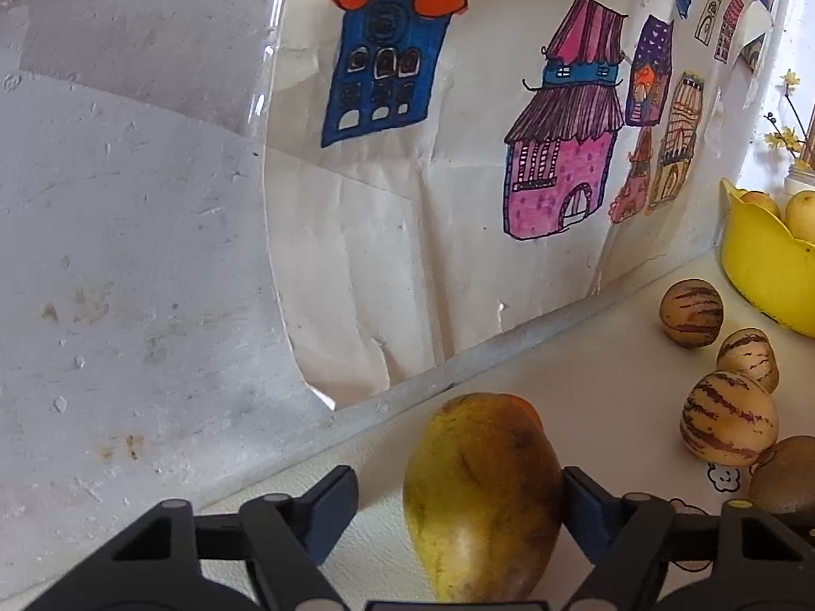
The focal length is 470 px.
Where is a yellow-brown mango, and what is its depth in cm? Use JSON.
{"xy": [483, 496], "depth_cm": 12.2}
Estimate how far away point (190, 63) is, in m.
0.074
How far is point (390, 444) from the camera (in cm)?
18.5
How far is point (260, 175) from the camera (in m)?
0.104
